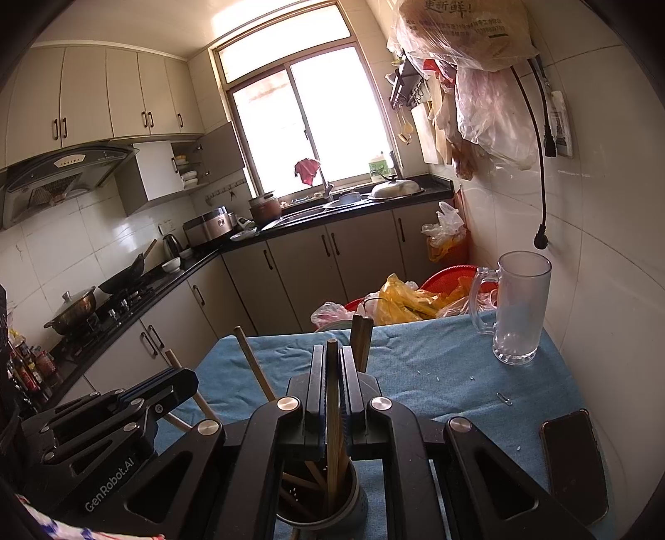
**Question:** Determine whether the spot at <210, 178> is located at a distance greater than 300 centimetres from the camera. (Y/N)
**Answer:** N

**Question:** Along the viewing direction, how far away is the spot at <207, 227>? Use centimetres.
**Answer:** roughly 147.9 centimetres

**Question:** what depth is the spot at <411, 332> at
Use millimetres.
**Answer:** roughly 447 millimetres

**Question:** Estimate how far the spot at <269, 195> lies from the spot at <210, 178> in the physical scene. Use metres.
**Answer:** roughly 0.663 metres

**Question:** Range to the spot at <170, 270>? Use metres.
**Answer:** roughly 1.366 metres

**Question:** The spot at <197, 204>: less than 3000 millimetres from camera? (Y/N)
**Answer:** Y

